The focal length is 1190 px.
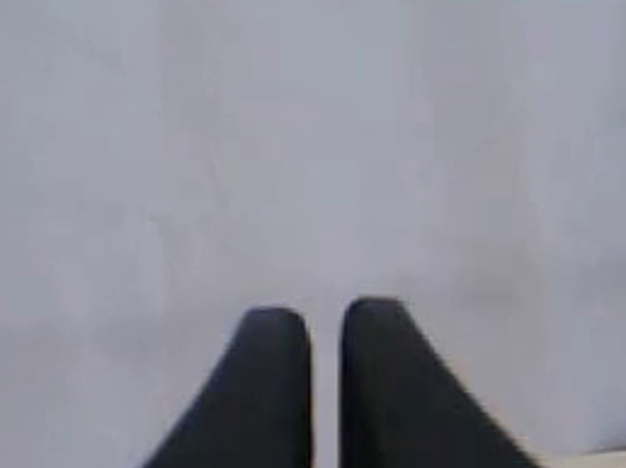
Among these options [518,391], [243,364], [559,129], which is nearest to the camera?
[243,364]

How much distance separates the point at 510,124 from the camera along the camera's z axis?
68.6 cm

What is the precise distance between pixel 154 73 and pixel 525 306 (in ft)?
0.850

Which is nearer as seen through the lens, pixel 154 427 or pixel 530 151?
pixel 530 151

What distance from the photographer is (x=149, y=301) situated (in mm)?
721

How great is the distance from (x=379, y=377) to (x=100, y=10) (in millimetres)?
593

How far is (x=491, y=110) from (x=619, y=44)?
0.261 feet

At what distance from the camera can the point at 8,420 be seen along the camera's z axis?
0.746 metres

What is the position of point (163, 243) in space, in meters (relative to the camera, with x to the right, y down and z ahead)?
(-0.088, 0.006, 0.708)

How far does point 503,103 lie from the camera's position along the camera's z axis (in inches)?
26.83

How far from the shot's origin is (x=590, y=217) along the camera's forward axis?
70.5 centimetres

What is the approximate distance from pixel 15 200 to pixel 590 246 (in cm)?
33.8

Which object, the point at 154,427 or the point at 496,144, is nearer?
the point at 496,144

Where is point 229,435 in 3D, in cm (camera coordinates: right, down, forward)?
(-0.6, 1.5, 9.0)

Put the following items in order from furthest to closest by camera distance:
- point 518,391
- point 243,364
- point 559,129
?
point 518,391 → point 559,129 → point 243,364

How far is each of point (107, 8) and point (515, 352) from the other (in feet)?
1.037

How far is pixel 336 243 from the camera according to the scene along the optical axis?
2.326 feet

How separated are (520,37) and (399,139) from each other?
0.293 ft

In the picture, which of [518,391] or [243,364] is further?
[518,391]

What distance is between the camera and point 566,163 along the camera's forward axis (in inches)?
27.31

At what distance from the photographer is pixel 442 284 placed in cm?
71.8

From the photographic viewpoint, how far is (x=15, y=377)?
73.7 centimetres

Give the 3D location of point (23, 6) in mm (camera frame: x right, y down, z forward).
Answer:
(-164, -128, 661)
